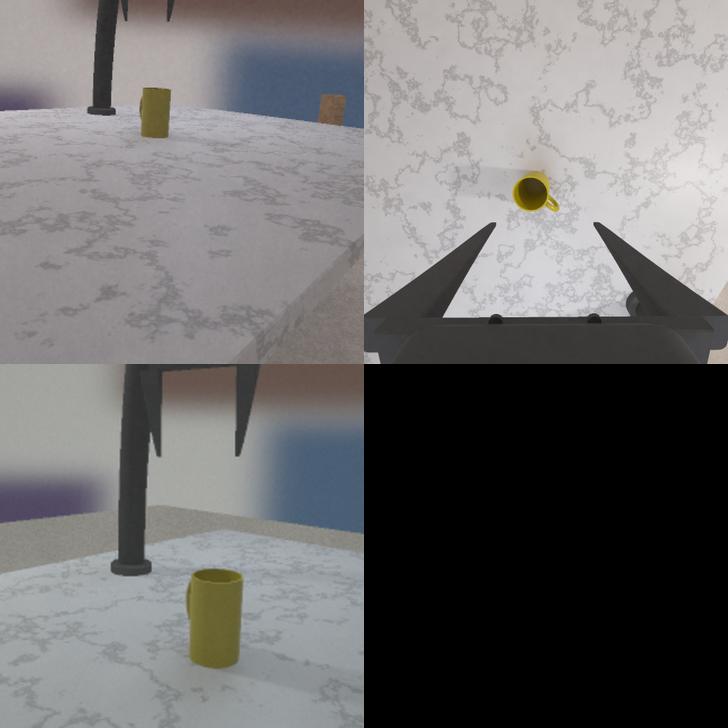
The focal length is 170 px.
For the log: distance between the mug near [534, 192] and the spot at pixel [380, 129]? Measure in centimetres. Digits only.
39.9
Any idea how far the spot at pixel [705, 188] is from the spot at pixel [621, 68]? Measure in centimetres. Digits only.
34.6
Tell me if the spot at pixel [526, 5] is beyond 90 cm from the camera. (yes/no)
no
